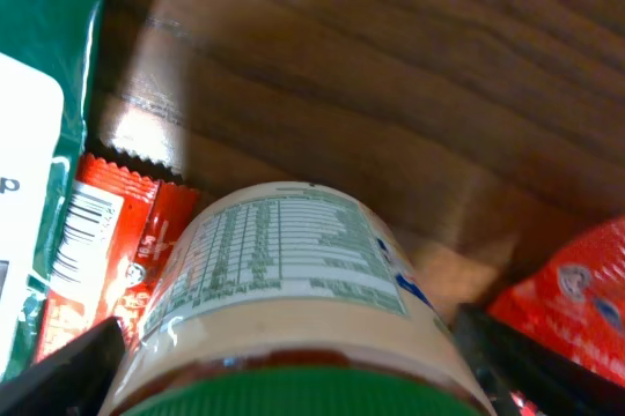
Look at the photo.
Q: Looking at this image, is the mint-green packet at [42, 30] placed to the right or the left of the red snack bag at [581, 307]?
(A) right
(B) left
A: B
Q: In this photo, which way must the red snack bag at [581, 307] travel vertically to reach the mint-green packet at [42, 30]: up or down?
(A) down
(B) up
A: B
